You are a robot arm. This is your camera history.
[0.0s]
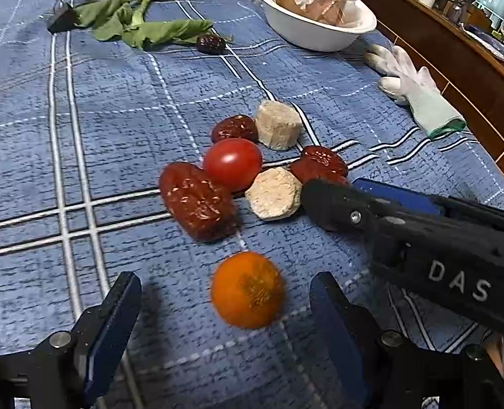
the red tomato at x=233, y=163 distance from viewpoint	155 millimeters.
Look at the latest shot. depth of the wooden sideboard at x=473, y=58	468 millimeters.
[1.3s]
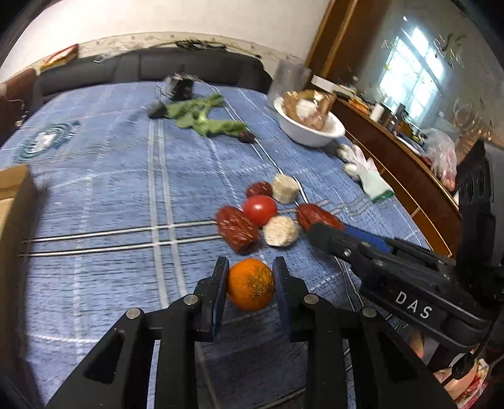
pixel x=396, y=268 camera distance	67 millimeters.
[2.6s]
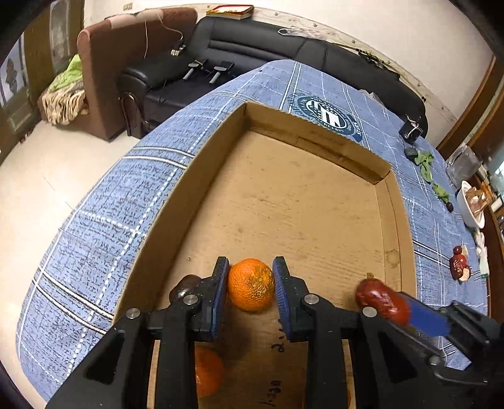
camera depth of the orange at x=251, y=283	103 millimeters.
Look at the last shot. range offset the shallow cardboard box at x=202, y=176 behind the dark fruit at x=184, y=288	46 millimeters.
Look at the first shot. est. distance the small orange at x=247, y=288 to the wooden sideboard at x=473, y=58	676 millimeters.
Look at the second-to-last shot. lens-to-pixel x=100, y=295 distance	96 millimeters.
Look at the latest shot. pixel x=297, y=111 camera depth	277 millimeters.
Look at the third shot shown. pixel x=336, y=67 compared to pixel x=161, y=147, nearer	Pixel x=161, y=147.
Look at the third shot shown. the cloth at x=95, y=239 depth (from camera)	110 millimeters.
